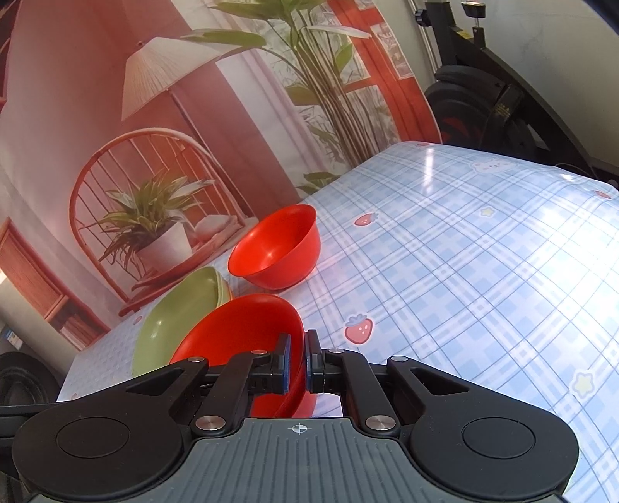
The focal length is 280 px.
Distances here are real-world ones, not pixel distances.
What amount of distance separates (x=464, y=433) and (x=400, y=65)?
2.333 ft

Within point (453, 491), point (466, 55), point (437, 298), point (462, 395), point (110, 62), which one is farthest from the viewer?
point (466, 55)

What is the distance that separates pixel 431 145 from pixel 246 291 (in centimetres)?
37.7

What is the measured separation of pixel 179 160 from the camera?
0.547 meters

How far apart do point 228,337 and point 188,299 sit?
187mm

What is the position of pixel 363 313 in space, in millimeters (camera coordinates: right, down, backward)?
(57, 37, -237)

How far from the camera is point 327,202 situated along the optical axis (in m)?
0.433

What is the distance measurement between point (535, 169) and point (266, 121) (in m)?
0.502

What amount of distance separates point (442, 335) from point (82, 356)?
0.736 metres

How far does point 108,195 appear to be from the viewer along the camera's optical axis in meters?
0.539

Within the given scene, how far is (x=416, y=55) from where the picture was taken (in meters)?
0.742

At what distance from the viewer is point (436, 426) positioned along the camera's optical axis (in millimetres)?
52

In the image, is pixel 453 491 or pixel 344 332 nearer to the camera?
pixel 453 491

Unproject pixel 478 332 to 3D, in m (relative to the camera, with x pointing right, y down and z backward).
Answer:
(0.124, 0.043, -0.166)

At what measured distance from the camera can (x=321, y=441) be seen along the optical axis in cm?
5.1

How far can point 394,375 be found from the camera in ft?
0.268

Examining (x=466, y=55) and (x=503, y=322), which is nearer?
(x=503, y=322)

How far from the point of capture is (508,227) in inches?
8.24

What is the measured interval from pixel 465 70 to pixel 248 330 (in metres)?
0.709

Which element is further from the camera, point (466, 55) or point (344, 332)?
point (466, 55)

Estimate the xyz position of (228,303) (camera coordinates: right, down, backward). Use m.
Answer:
(-0.047, 0.023, -0.196)

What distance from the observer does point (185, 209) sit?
60.6 cm

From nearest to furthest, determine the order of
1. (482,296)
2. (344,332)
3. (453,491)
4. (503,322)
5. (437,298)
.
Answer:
(453,491)
(503,322)
(482,296)
(437,298)
(344,332)
